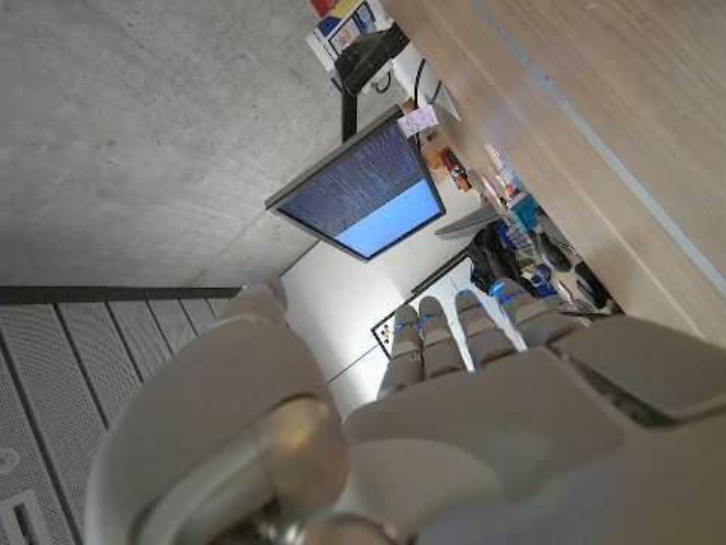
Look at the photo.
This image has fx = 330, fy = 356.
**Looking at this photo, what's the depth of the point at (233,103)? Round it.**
128 cm

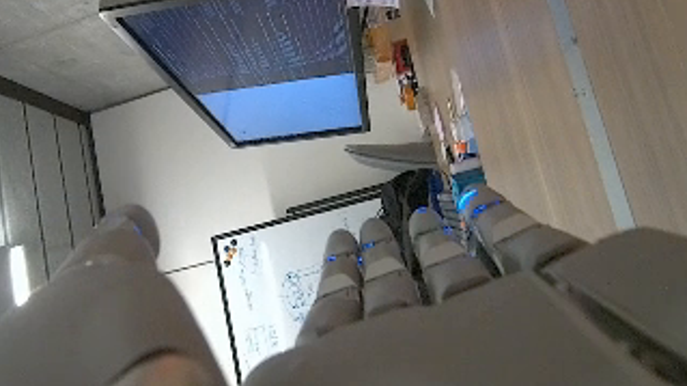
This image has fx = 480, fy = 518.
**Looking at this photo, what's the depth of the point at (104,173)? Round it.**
235 cm

